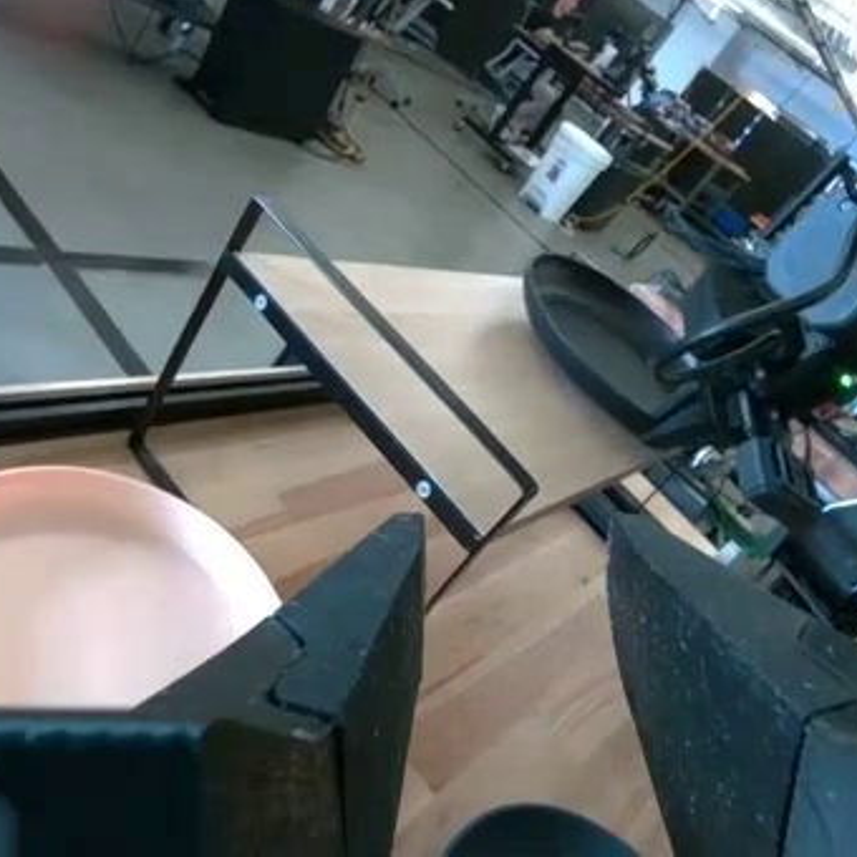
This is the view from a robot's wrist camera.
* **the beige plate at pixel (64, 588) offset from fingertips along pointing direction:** 24 cm
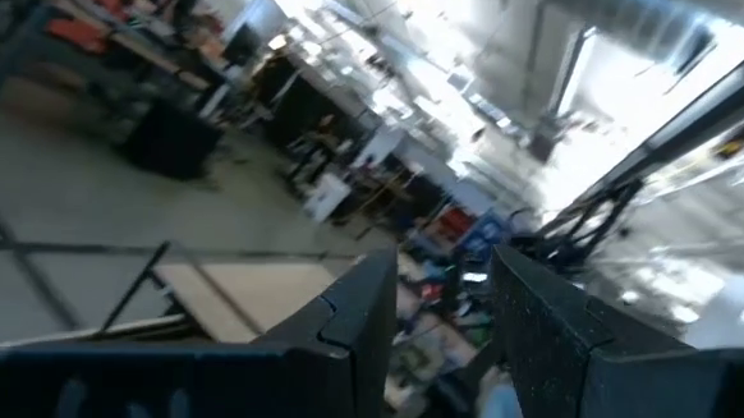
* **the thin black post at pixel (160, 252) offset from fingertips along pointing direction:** 28 cm
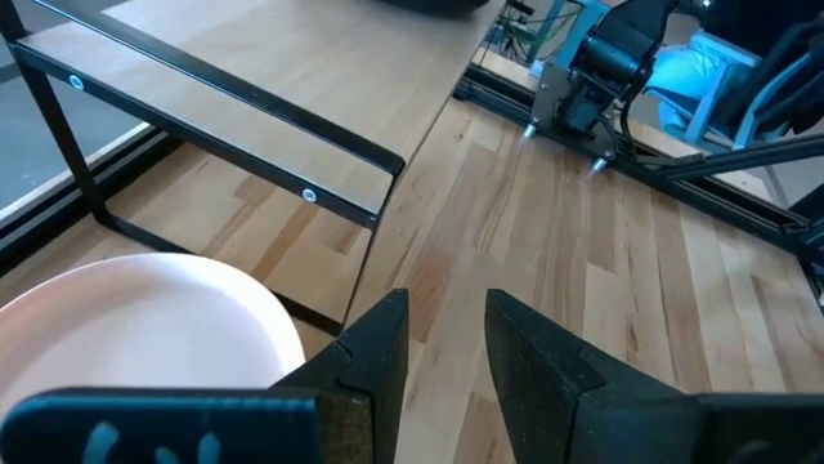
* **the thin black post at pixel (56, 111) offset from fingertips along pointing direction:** 15 cm
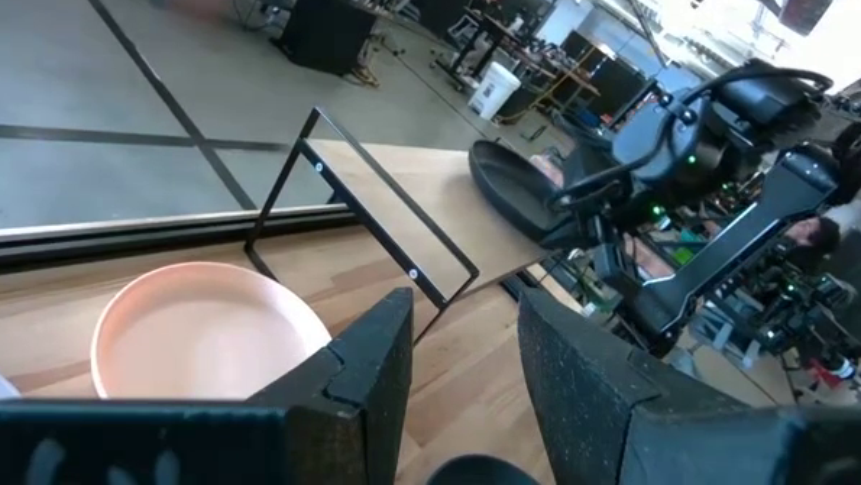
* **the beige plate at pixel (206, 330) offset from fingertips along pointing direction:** 24 cm
